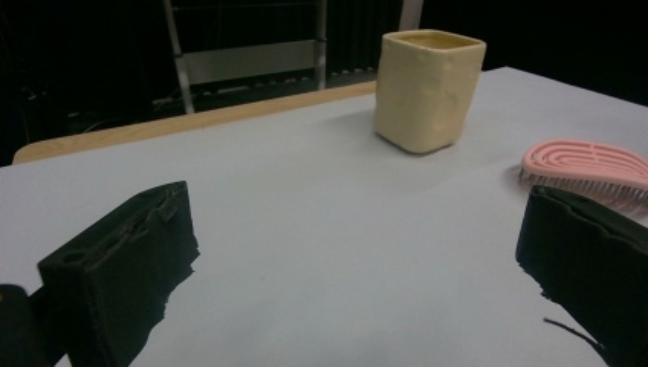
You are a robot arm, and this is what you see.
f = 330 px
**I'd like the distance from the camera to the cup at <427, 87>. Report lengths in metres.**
roughly 0.313 m

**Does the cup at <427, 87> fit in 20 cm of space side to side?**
yes

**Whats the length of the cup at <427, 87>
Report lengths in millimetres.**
roughly 142 mm

